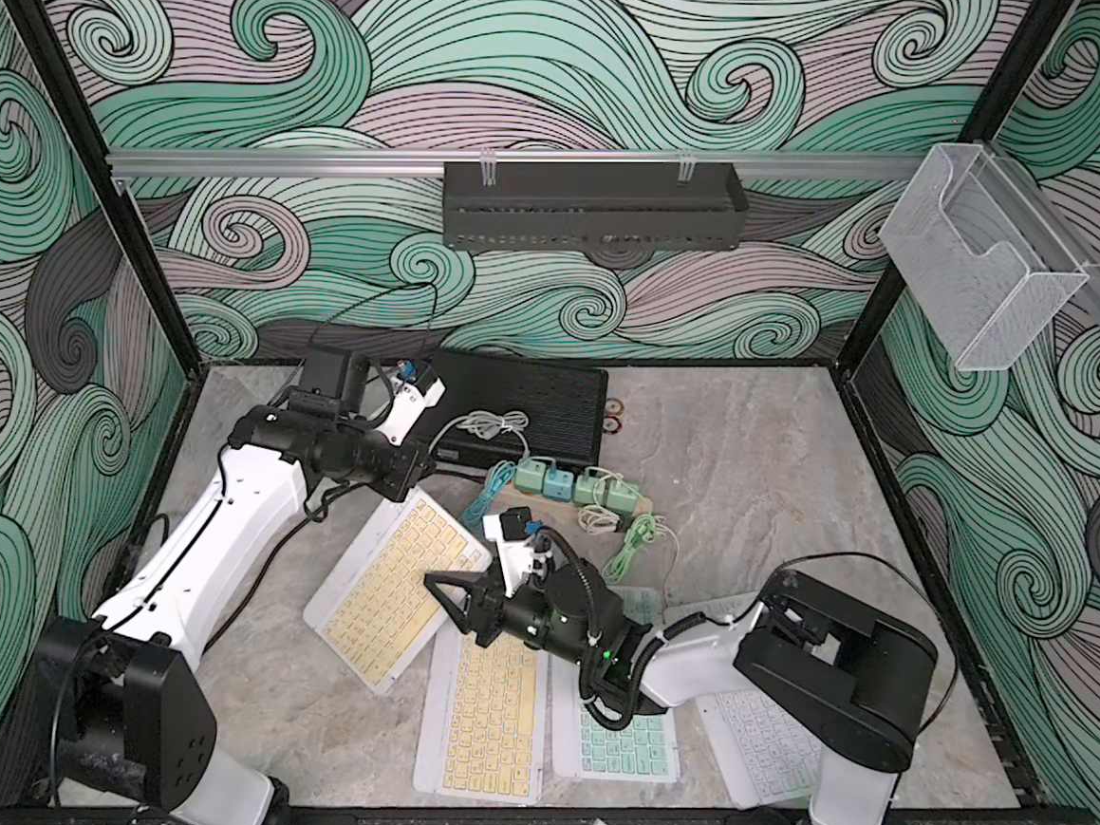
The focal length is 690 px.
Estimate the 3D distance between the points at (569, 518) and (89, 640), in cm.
67.6
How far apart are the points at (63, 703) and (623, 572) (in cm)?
69.7
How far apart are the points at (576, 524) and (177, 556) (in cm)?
60.6
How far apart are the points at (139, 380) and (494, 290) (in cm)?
59.8
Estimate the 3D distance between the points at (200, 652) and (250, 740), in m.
0.437
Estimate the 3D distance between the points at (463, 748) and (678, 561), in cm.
38.9
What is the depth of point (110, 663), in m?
0.465
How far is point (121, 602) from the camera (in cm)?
45.7
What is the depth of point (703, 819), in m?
0.780
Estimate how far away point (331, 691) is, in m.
0.869
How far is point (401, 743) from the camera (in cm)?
83.0
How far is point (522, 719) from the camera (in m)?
0.842
